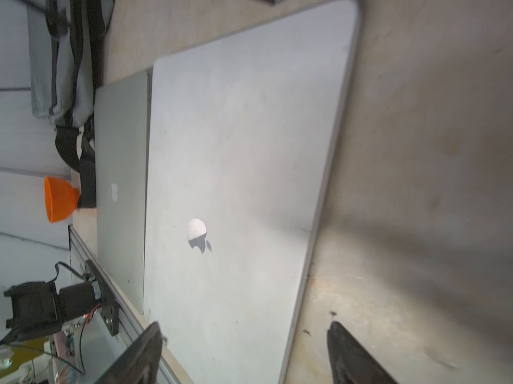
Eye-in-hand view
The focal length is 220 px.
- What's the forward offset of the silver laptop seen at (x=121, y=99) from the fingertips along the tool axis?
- 9.7 inches.
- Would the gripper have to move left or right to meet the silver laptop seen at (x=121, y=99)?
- Left, no doubt.
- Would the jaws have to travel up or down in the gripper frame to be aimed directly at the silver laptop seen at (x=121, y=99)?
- It's up in the gripper's frame.
